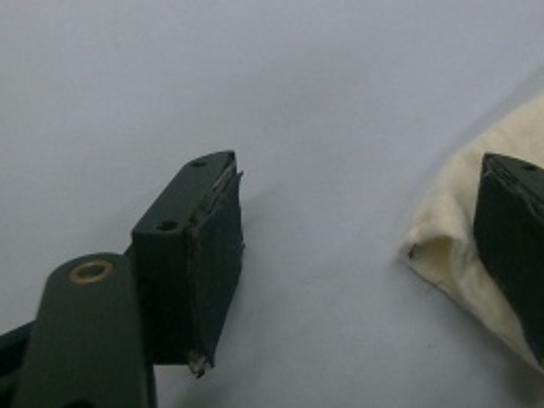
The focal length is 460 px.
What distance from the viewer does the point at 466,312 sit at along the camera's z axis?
0.303 feet

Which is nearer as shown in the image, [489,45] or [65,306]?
[65,306]

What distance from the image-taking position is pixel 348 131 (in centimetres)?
12.5

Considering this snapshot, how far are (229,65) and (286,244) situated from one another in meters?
0.059

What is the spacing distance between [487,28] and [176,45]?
0.319ft

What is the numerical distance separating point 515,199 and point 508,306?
2.2 centimetres

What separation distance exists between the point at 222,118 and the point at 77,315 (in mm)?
75

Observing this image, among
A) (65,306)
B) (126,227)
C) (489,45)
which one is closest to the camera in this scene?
(65,306)

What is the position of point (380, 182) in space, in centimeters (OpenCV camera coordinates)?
(2.8, -0.5, 11.6)

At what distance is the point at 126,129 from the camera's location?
12.8cm

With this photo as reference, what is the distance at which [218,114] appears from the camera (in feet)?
0.423

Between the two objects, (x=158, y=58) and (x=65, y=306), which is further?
(x=158, y=58)

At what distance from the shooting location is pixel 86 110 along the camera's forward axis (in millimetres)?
132

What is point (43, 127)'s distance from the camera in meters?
0.130

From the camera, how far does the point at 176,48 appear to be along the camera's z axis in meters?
0.141

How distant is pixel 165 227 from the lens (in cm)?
7.5

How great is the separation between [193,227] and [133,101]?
2.77 inches

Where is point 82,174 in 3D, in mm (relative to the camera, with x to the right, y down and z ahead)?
(-47, -8, 122)

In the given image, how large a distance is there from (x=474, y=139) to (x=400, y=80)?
0.097 ft

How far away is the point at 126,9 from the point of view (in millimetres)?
149

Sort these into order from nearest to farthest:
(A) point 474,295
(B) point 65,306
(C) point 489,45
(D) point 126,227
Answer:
1. (B) point 65,306
2. (A) point 474,295
3. (D) point 126,227
4. (C) point 489,45

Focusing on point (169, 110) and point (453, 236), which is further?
point (169, 110)

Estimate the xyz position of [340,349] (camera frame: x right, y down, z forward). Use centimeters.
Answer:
(1.5, 3.1, 9.8)
